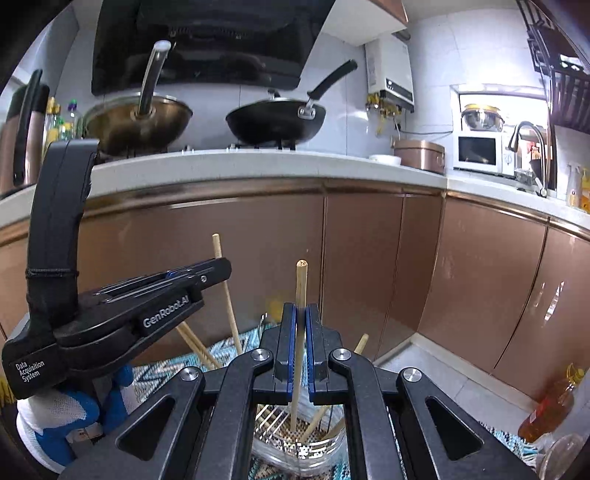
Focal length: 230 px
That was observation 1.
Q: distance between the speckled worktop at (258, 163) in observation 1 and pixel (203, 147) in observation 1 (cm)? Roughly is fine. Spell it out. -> Fifty-nine centimetres
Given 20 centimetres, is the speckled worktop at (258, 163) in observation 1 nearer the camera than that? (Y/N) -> N
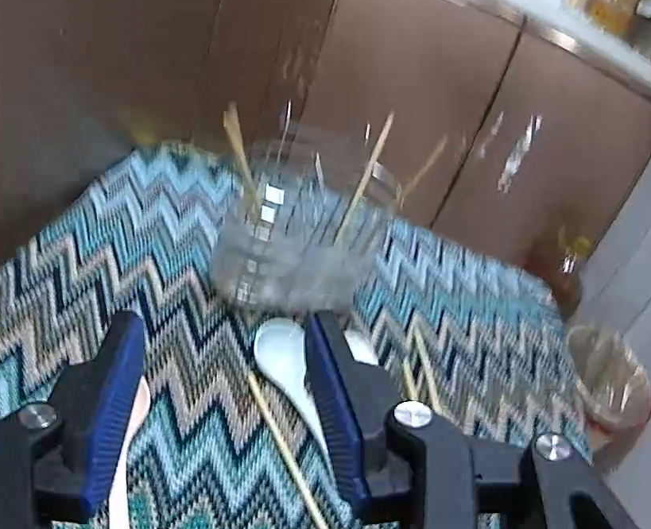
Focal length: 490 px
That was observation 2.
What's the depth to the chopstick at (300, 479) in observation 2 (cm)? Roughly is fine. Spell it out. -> Thirty-three centimetres
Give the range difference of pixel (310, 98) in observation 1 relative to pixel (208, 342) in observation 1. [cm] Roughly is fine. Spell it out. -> Ten centimetres
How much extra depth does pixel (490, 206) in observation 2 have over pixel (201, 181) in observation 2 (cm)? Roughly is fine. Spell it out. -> Sixty-seven centimetres
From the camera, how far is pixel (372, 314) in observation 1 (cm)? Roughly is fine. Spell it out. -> Sixty-seven centimetres
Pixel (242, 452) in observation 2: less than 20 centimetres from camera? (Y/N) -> N
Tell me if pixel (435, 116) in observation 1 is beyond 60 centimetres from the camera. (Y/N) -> Y
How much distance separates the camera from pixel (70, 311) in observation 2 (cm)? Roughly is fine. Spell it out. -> Thirty-seven centimetres
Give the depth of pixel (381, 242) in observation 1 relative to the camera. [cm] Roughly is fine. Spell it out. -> Fifty-nine centimetres
